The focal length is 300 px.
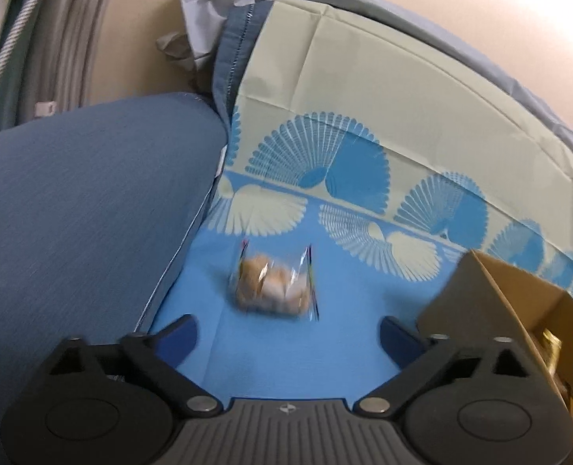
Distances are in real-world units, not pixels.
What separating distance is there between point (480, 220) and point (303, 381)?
1.905 ft

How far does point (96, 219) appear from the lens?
14.0cm

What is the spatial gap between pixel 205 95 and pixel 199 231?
25.9cm

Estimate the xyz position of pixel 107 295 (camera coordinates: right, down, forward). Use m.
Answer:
(-0.101, 0.034, 0.140)

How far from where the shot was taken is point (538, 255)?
62.0cm

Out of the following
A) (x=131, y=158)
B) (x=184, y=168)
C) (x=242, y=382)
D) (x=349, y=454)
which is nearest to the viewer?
(x=349, y=454)

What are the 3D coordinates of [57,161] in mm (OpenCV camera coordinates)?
(-135, -44, 131)

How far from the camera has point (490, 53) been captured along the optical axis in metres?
0.547

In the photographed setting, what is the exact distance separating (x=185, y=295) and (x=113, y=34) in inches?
29.17

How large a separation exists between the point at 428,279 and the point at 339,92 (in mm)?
372

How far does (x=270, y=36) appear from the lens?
0.444m

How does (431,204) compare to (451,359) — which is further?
(431,204)

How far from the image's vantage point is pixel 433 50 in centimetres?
47.4

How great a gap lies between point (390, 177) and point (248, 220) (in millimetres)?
283

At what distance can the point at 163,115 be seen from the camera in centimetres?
30.8

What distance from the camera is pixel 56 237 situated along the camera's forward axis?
108 millimetres

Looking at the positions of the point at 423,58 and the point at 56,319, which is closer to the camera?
the point at 56,319

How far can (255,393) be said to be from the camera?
0.715ft

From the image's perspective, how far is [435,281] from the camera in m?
0.478

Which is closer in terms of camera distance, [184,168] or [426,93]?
[184,168]

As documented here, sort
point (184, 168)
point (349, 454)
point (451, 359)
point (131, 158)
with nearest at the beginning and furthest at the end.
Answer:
point (349, 454), point (451, 359), point (131, 158), point (184, 168)

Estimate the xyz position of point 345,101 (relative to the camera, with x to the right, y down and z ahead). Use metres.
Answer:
(0.105, -0.238, 0.490)

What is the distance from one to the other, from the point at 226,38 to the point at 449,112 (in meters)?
0.456
